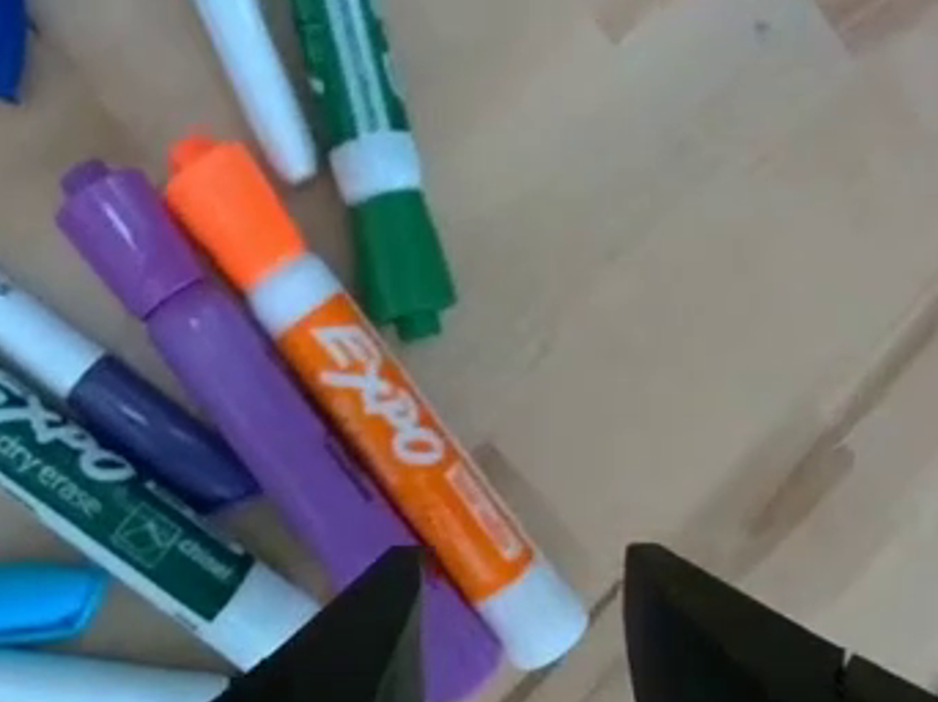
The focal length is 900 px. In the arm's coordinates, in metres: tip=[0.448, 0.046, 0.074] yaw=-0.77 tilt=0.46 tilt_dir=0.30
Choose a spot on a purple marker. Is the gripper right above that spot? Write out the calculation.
Purple marker: pixel (245, 434)
Where the gripper would land: (437, 549)
Gap right in the image ≈ -0.036 m
Gap up in the image ≈ 0.021 m
Image right, in the arm's axes = (cos(yaw), sin(yaw)) = (cos(-0.77), sin(-0.77)) = (0.718, -0.696)
Image up, in the arm's axes = (-sin(yaw), cos(yaw)) = (0.696, 0.718)
Move = gap right × image right + gap up × image up = -0.036 × (0.718, -0.696) + 0.021 × (0.696, 0.718) = (-0.011, 0.040) m
Goal = tip + move = (0.448, 0.046) + (-0.011, 0.040) = (0.437, 0.086) m
Distance to move = √((-0.011)² + 0.040²) = 0.041 m
Lined up (within 0.02 m)? 0.041 ≥ 0.02, so no
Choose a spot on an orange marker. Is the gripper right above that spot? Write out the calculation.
Orange marker: pixel (382, 448)
Where the gripper would land: (437, 549)
Gap right in the image ≈ -0.011 m
Gap up in the image ≈ 0.019 m
Image right, in the arm's axes = (cos(yaw), sin(yaw)) = (cos(-0.77), sin(-0.77)) = (0.718, -0.696)
Image up, in the arm's axes = (-sin(yaw), cos(yaw)) = (0.696, 0.718)
Move = gap right × image right + gap up × image up = -0.011 × (0.718, -0.696) + 0.019 × (0.696, 0.718) = (0.005, 0.021) m
Goal = tip + move = (0.448, 0.046) + (0.005, 0.021) = (0.453, 0.067) m
Distance to move = √(0.005² + 0.021²) = 0.022 m
Lined up (within 0.02 m)? 0.022 ≥ 0.02, so no
